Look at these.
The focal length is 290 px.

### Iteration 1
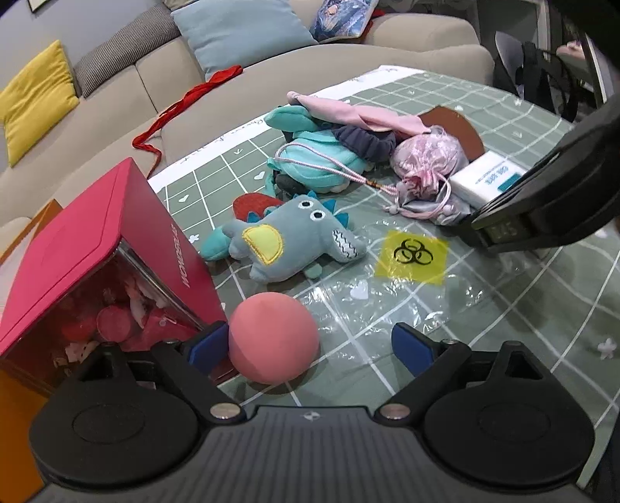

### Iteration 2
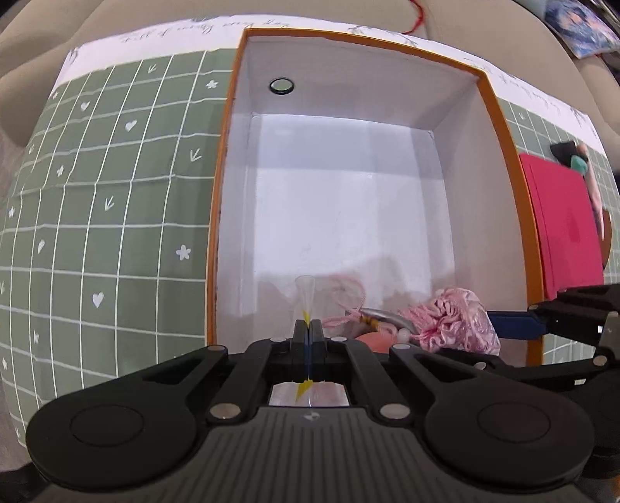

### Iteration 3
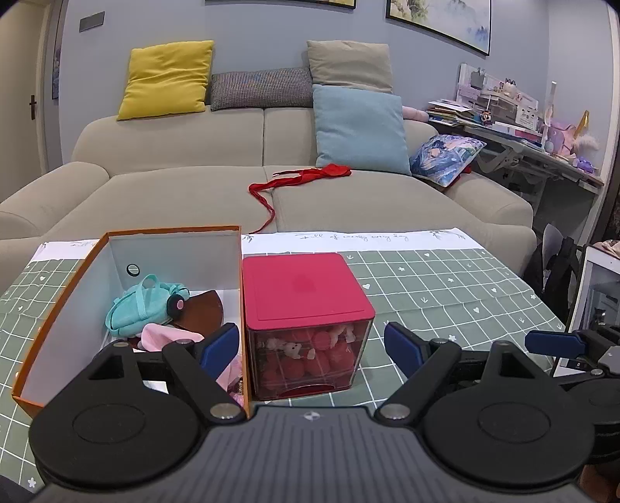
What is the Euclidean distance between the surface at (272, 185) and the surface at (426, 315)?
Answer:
The distance of the surface at (272, 185) from the surface at (426, 315) is about 0.632 meters.
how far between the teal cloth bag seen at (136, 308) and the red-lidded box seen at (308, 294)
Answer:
Going straight from the teal cloth bag seen at (136, 308) to the red-lidded box seen at (308, 294) covers 0.218 meters.
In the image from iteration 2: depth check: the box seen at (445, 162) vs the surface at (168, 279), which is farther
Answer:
Of the box seen at (445, 162) and the surface at (168, 279), the more remote from the camera is the box seen at (445, 162).
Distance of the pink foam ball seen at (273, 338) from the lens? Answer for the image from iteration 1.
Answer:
As far as I can tell, the pink foam ball seen at (273, 338) is 0.138 meters from the camera.
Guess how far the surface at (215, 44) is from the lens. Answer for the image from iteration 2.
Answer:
The camera is separated from the surface at (215, 44) by 0.290 meters.
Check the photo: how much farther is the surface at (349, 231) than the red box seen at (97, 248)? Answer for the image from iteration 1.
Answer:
From the camera, the surface at (349, 231) is more distant than the red box seen at (97, 248) by 0.129 meters.
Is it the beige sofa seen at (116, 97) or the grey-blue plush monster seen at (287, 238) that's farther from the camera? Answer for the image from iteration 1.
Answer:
Of the beige sofa seen at (116, 97) and the grey-blue plush monster seen at (287, 238), the more distant from the viewpoint is the beige sofa.
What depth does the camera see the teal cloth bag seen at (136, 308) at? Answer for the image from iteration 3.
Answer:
The distance from the camera to the teal cloth bag seen at (136, 308) is 0.308 meters.
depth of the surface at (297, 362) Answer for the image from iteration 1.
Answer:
The distance between the lens and the surface at (297, 362) is 0.142 meters.
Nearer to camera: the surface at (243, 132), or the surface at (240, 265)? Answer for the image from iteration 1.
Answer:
Depth-wise, of the surface at (243, 132) and the surface at (240, 265), the nearer is the surface at (240, 265).
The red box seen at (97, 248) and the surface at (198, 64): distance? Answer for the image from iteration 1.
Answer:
The real-world distance between the red box seen at (97, 248) and the surface at (198, 64) is approximately 1.125 meters.
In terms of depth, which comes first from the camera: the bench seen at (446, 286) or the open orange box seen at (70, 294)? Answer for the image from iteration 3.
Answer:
In the comparison between the bench seen at (446, 286) and the open orange box seen at (70, 294), the closer to the camera is the open orange box.
